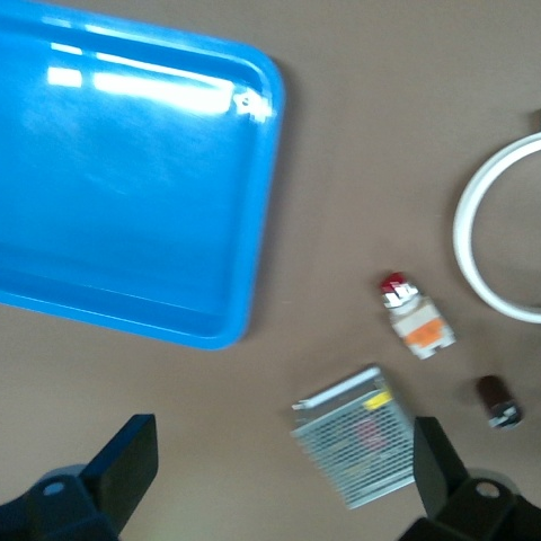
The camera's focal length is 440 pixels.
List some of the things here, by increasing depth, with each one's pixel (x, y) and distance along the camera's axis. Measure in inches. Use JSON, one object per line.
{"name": "small glue bottle", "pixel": [414, 316], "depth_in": 15.2}
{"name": "small black object", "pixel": [503, 409], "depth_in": 15.2}

